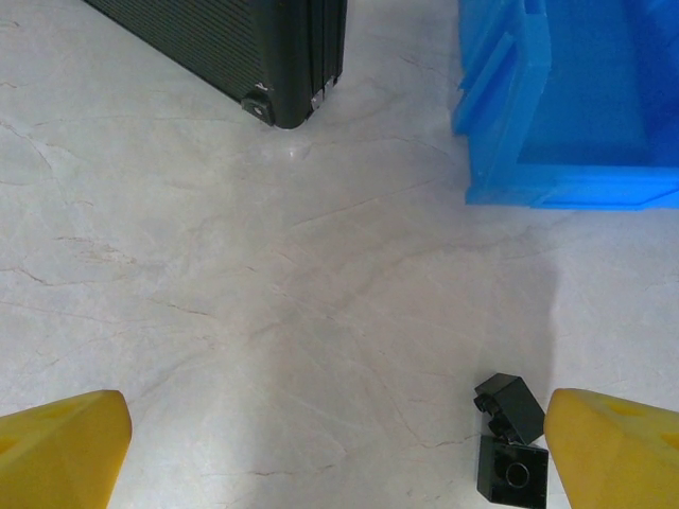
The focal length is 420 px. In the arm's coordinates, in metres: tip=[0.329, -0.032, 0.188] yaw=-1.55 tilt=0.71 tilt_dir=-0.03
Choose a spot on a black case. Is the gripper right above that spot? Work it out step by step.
Black case: at (272, 53)
Spot straight below the gripper: (322, 382)
Offset right in the picture ≈ -0.026 m
Offset up in the picture ≈ 0.155 m
Picture right, in the arm's axes = (cos(yaw), sin(yaw)) = (cos(-1.55), sin(-1.55)) = (0.021, -1.000)
Picture up, in the arm's axes = (-sin(yaw), cos(yaw)) = (1.000, 0.021)
Move = offset right * picture right + offset up * picture up = -0.026 * (0.021, -1.000) + 0.155 * (1.000, 0.021) = (0.154, 0.029) m
New position = tip + move = (0.329, -0.032) + (0.154, 0.029) = (0.483, -0.003) m
Length of the move = sqrt(0.154^2 + 0.029^2) = 0.157 m
Lined up (within 0.02 m)? 0.157 >= 0.02, so no
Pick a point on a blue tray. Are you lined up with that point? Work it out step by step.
Blue tray: at (567, 111)
Spot straight below the gripper: (322, 382)
Offset right in the picture ≈ 0.176 m
Offset up in the picture ≈ 0.184 m
Picture right, in the arm's axes = (cos(yaw), sin(yaw)) = (cos(-1.55), sin(-1.55)) = (0.021, -1.000)
Picture up, in the arm's axes = (-sin(yaw), cos(yaw)) = (1.000, 0.021)
Move = offset right * picture right + offset up * picture up = 0.176 * (0.021, -1.000) + 0.184 * (1.000, 0.021) = (0.188, -0.172) m
New position = tip + move = (0.329, -0.032) + (0.188, -0.172) = (0.517, -0.204) m
Length of the move = sqrt(0.188^2 + (-0.172)^2) = 0.255 m
Lined up (within 0.02 m)? 0.255 >= 0.02, so no
